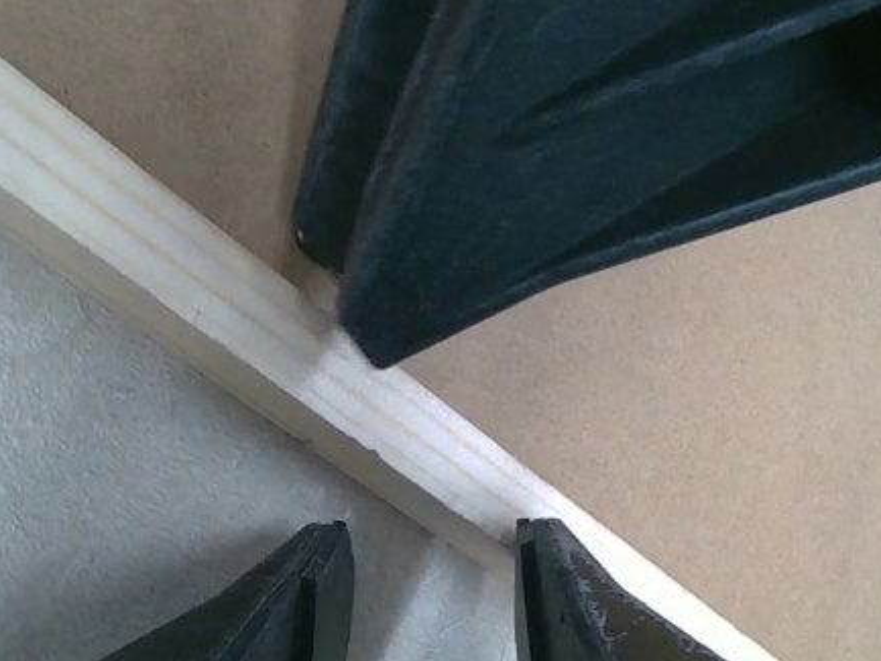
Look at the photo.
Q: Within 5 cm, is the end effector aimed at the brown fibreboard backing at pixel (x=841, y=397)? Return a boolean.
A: false
